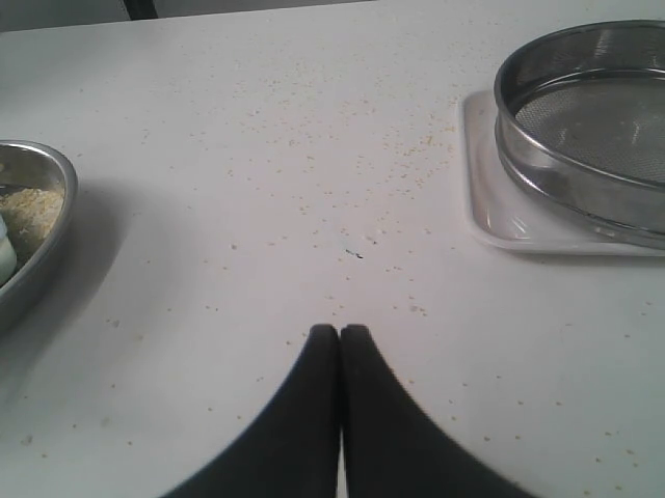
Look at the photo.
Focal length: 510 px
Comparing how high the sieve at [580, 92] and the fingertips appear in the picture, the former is higher.
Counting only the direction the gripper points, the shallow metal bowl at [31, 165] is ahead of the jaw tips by 28.4 centimetres.
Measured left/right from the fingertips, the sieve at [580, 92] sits 19.6 centimetres to the right.
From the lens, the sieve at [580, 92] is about 41.0 centimetres away.
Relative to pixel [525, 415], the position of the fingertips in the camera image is higher.
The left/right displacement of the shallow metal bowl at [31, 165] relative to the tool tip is 23.0 centimetres to the left.
